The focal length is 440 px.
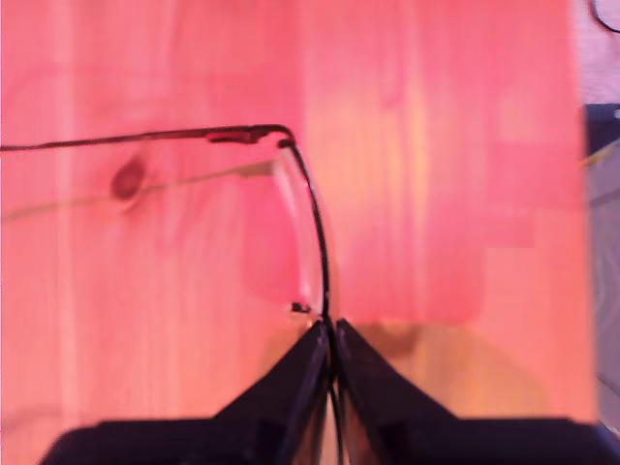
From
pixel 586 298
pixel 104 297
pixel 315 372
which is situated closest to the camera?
pixel 315 372

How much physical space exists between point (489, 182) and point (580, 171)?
0.03 metres

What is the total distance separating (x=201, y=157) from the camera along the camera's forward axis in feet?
0.51

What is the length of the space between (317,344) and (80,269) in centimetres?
10.0

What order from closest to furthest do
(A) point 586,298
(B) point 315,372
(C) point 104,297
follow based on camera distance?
(B) point 315,372 < (A) point 586,298 < (C) point 104,297

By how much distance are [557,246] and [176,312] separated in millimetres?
126

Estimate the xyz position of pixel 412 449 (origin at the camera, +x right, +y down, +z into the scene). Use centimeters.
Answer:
(1.1, 2.6, 5.3)

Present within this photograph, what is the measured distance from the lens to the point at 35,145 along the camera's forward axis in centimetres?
16.5

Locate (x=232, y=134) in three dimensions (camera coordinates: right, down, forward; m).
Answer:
(-0.029, -0.036, 0.152)

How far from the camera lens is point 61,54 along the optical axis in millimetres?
164

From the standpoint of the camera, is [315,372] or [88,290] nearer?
[315,372]

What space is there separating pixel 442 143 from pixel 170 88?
0.10 metres

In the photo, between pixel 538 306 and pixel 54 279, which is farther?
pixel 54 279

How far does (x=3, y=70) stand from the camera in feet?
0.55

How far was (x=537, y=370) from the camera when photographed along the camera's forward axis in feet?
0.44

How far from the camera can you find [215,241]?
152mm

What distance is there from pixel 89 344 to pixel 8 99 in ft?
0.32

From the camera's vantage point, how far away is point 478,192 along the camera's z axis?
0.14 metres

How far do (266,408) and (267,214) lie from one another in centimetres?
7.8

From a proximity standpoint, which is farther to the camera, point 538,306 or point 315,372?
point 538,306

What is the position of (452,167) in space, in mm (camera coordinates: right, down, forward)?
(43, -23, 140)

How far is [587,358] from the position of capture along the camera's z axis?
0.435 feet

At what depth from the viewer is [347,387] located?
101mm
